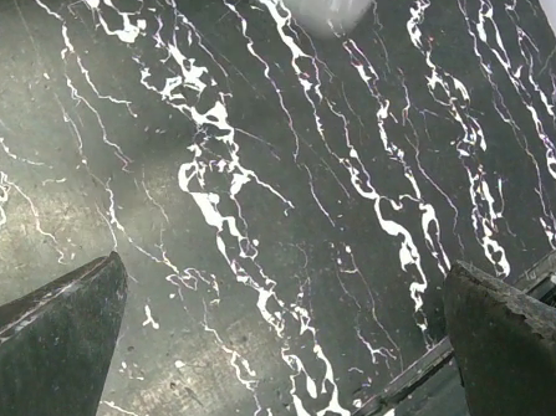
Prompt: farther from camera: the point at [516, 158] than the point at [292, 266]?
[1] Yes
[2] No
Response: [1] Yes

Prompt: From where this photo was taken, how far away is the point at [300, 188]?
[1] 212 mm
[2] 416 mm
Response: [2] 416 mm

Prompt: Depth to the point at [195, 384], please.
[1] 186 mm
[2] 1171 mm
[3] 343 mm
[4] 634 mm
Response: [3] 343 mm

